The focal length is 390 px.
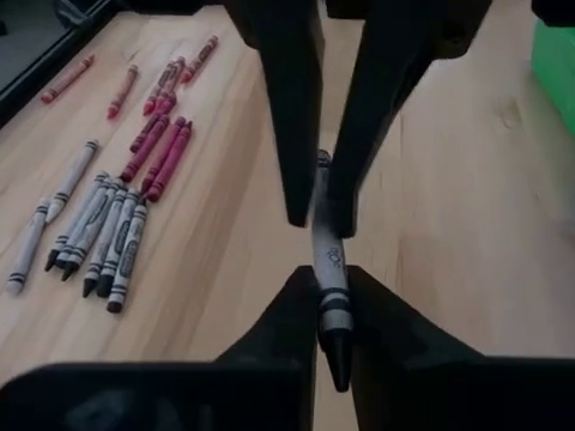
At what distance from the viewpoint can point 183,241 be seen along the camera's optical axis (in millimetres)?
265

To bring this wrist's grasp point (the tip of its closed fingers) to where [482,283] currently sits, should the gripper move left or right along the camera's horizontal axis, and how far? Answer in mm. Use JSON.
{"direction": "right", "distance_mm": 97}

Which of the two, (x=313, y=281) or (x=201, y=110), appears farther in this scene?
(x=201, y=110)

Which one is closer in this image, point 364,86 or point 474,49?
point 364,86

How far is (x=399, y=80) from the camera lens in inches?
3.75

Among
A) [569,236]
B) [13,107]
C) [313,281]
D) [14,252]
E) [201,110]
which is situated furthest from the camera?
[13,107]

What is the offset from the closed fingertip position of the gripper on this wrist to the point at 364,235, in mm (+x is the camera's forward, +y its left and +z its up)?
(139, -37, 8)

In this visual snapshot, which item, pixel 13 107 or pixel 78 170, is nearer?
pixel 78 170

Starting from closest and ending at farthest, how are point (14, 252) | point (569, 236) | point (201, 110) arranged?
point (569, 236), point (14, 252), point (201, 110)

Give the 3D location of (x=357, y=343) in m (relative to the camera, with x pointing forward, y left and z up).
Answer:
(0.081, -0.015, -0.027)

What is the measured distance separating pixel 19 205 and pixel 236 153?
0.584ft

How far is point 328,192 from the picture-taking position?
0.102 metres

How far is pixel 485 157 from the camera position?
276mm

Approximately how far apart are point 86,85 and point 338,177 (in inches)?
16.58

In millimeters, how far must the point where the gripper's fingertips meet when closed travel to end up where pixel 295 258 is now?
135

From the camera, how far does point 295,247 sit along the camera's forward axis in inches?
9.82

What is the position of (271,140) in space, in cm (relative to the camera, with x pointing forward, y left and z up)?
(32.3, 1.3, 6.2)

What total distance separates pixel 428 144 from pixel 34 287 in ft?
0.968

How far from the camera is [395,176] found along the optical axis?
277mm

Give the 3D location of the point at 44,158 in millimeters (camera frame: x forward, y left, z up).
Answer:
(349, 216, 51)

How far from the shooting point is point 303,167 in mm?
103

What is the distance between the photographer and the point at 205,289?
23.8 cm

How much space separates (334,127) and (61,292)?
0.233 m

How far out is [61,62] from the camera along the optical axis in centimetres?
46.4

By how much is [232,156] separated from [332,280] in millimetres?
241

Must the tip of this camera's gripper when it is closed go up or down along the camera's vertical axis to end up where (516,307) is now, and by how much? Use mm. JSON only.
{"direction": "down", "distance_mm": 29}

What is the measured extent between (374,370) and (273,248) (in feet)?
0.598
